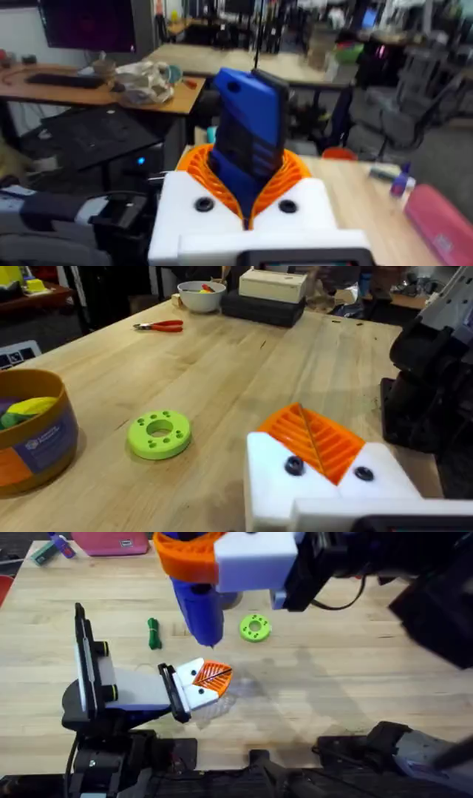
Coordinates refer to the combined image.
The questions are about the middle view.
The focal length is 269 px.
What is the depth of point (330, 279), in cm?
155.0
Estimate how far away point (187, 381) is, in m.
0.526
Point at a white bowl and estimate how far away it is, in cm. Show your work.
Position in the image: (201, 296)
Edge pixels: (180, 297), (221, 297)
Apparent span = 221 - 180 = 41 px
Real span: about 12.2 cm
Depth = focal length * real span / apparent span = 269 * 12.2 / 41 = 80.0 cm
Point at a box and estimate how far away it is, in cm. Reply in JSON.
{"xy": [273, 285], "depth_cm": 77.0}
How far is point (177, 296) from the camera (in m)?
0.874
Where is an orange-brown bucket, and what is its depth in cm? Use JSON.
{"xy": [30, 443], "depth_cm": 28.1}
